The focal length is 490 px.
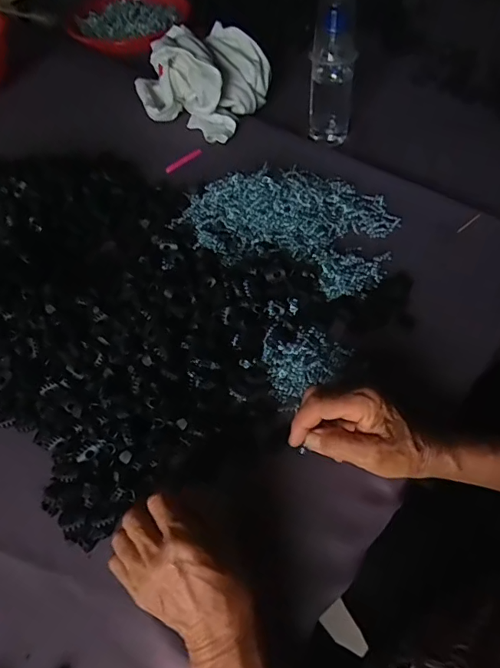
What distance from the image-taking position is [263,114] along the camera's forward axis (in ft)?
2.511

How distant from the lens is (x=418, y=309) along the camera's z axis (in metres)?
0.539

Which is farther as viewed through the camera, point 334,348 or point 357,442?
point 334,348

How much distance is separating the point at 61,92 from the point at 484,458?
3.328 feet

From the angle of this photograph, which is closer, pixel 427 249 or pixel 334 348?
pixel 334 348

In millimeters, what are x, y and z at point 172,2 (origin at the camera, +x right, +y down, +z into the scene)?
(-168, -715, 1054)

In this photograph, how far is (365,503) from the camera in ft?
1.356

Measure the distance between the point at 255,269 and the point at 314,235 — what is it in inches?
4.04

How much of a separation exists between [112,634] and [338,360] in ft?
0.985

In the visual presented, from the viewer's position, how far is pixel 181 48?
2.280 feet

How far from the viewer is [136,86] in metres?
0.798

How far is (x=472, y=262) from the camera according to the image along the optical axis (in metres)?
0.610

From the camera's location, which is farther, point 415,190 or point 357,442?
point 415,190

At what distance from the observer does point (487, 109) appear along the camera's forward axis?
0.756 m

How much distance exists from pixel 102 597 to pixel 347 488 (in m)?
0.214

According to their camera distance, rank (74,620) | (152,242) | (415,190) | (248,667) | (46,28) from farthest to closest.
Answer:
(46,28) → (415,190) → (152,242) → (74,620) → (248,667)

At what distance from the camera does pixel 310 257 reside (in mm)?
560

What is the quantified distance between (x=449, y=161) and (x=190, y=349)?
0.574m

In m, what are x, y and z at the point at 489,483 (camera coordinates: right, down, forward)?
(0.192, 0.119, 0.391)

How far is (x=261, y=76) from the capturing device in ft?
2.513

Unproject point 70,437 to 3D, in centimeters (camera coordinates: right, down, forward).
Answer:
(-15.9, 9.2, 43.4)

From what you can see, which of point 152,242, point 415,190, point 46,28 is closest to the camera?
point 152,242

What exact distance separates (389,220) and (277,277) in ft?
0.620
